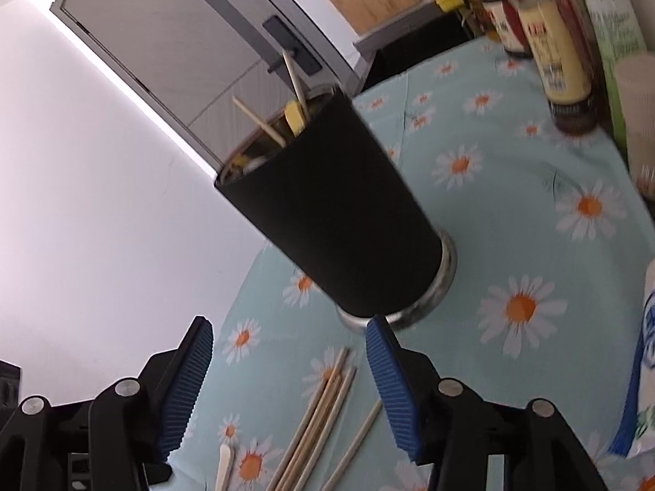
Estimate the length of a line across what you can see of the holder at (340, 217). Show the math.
Real size ≈ 9.5 cm
Opposite edges: (298, 268), (404, 181)
Size in pixels = √((404 - 298)² + (268 - 181)²) = 137 px
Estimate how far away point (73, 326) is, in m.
1.160
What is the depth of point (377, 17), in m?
0.899
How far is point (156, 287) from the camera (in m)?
1.476
